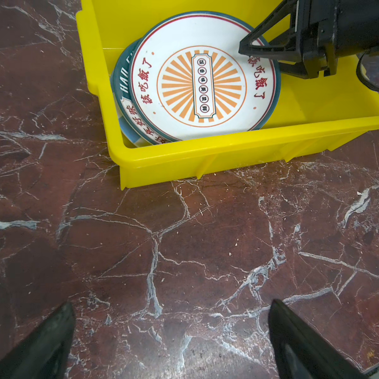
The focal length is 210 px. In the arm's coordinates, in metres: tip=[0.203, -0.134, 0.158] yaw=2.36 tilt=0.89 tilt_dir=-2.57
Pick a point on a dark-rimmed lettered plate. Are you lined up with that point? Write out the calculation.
Dark-rimmed lettered plate: pixel (126, 87)
Where the gripper would land if it went straight down: (134, 295)
Offset right in the image ≈ -0.027 m
Offset up in the image ≈ 0.228 m
Image right, in the arm's axes = (cos(yaw), sin(yaw)) = (cos(2.36), sin(2.36)) = (-0.710, 0.704)
Image up, in the arm's axes = (-sin(yaw), cos(yaw)) = (-0.704, -0.710)
Move = offset right × image right + offset up × image up = -0.027 × (-0.710, 0.704) + 0.228 × (-0.704, -0.710) = (-0.141, -0.181) m
New position = tip + move = (0.203, -0.134) + (-0.141, -0.181) = (0.062, -0.315) m
Length of the move = √((-0.141)² + (-0.181)²) = 0.229 m
Lined up (within 0.02 m)? 0.229 ≥ 0.02, so no
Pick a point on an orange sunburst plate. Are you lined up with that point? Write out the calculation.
Orange sunburst plate: pixel (199, 85)
Where the gripper would land if it went straight down: (134, 295)
Offset right in the image ≈ 0.066 m
Offset up in the image ≈ 0.237 m
Image right, in the arm's axes = (cos(yaw), sin(yaw)) = (cos(2.36), sin(2.36)) = (-0.710, 0.704)
Image up, in the arm's axes = (-sin(yaw), cos(yaw)) = (-0.704, -0.710)
Move = offset right × image right + offset up × image up = 0.066 × (-0.710, 0.704) + 0.237 × (-0.704, -0.710) = (-0.214, -0.122) m
New position = tip + move = (0.203, -0.134) + (-0.214, -0.122) = (-0.011, -0.256) m
Length of the move = √((-0.214)² + (-0.122)²) = 0.246 m
Lined up (within 0.02 m)? 0.246 ≥ 0.02, so no
